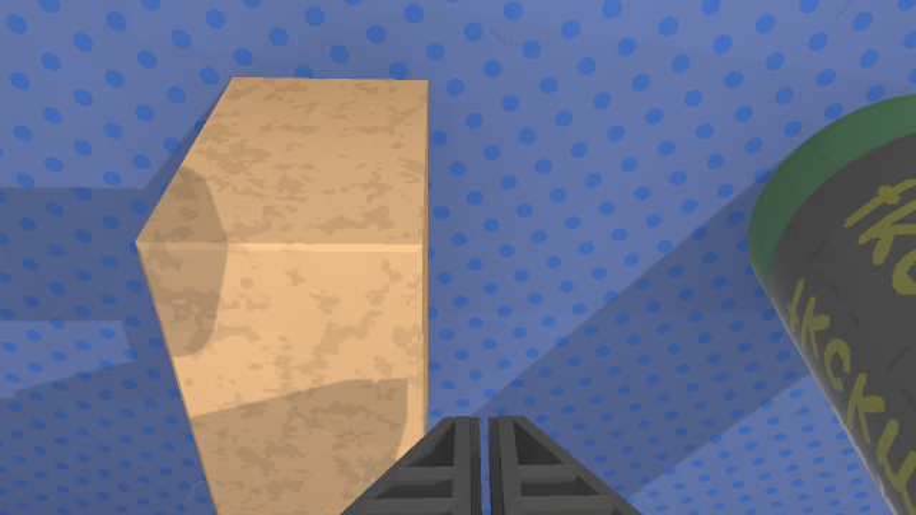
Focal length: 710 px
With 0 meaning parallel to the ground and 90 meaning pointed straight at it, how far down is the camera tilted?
53°

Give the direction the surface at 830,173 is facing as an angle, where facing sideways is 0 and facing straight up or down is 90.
1°

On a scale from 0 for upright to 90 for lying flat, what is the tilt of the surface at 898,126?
0°

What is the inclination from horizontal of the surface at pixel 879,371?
90°

